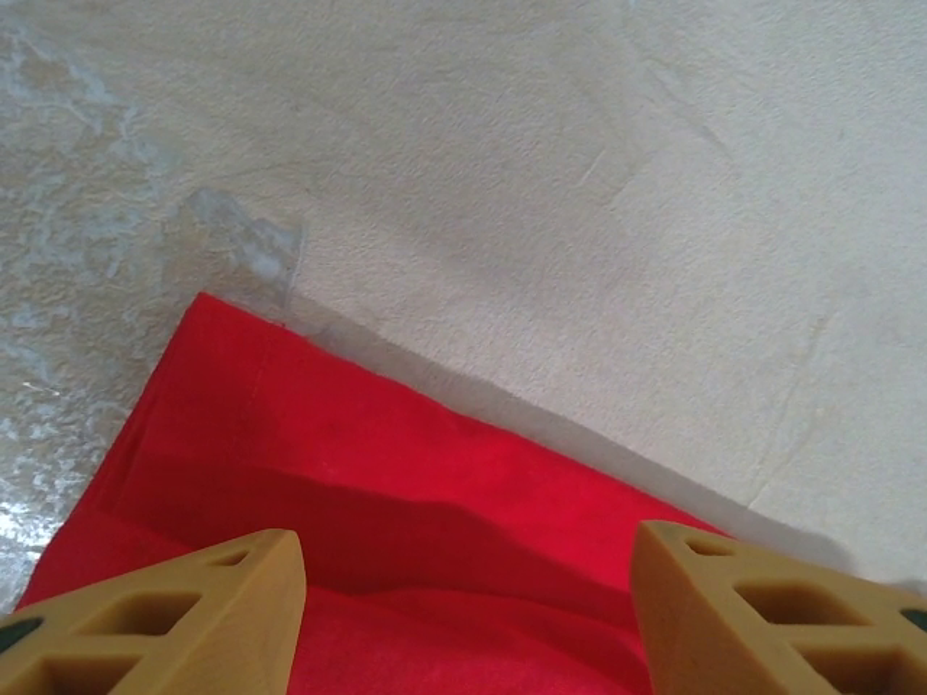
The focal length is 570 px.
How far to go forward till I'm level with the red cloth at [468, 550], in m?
around 0.022 meters
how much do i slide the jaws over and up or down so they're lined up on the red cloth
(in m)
right 0.001 meters; down 0.024 meters
